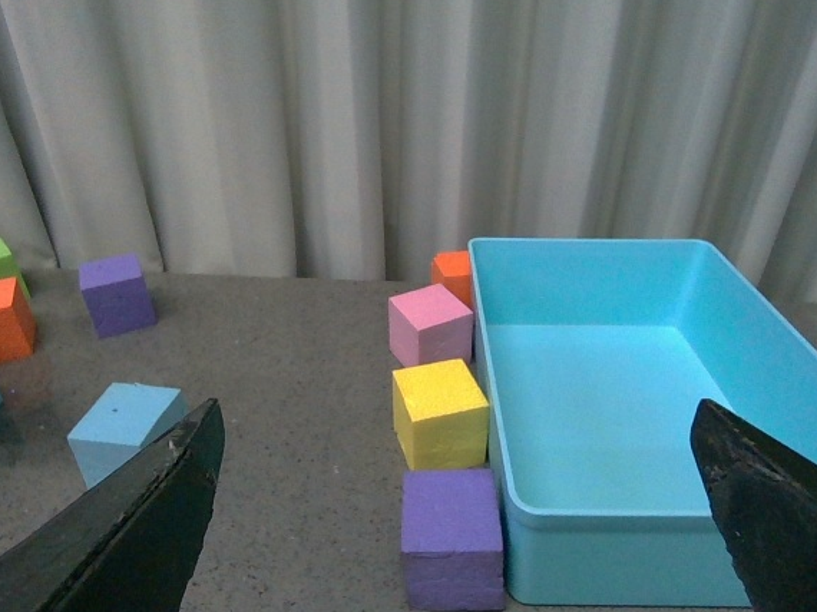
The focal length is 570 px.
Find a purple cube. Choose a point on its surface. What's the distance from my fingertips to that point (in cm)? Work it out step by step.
Where the fingertips would meet: pixel (444, 414), depth: about 10.0 cm
Purple cube: pixel (450, 516), depth: about 33.6 cm
Ahead = object depth - fingertip depth = 33.6 - 10.0 = 23.6 cm
Right of the fingertips: about 2.2 cm
Down from the fingertips: about 11.3 cm
Total distance = sqrt(ahead^2 + right^2 + down^2) = sqrt(23.6^2 + 2.2^2 + 11.3^2) = 26.3 cm
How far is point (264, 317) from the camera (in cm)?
62.5
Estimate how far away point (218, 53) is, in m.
0.573
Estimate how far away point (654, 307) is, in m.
0.595
